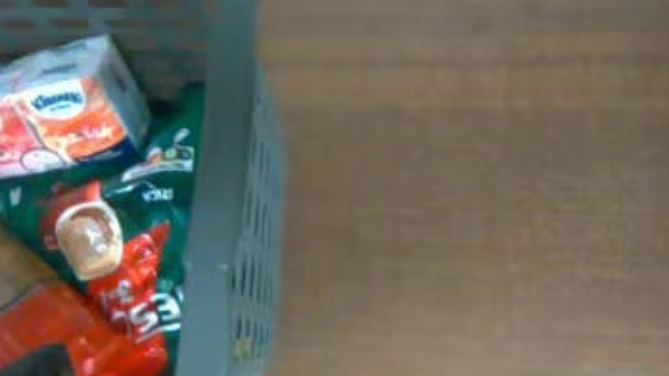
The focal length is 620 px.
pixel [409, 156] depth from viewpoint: 0.514m
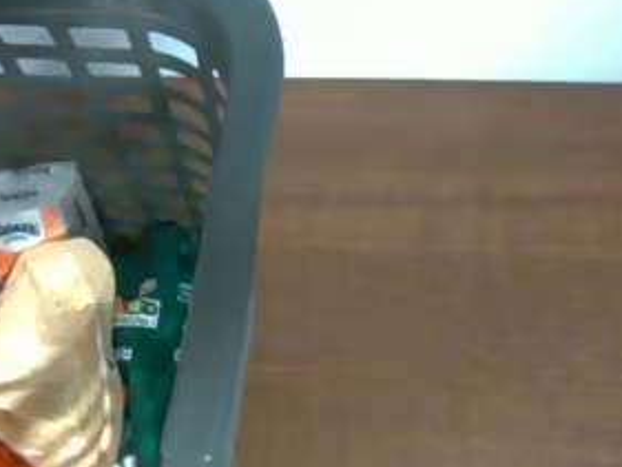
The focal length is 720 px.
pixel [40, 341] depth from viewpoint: 0.376m
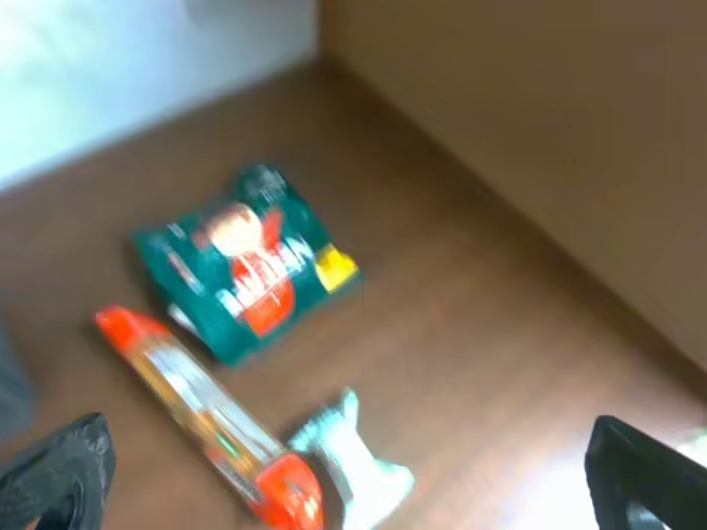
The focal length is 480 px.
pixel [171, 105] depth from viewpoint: 0.760m
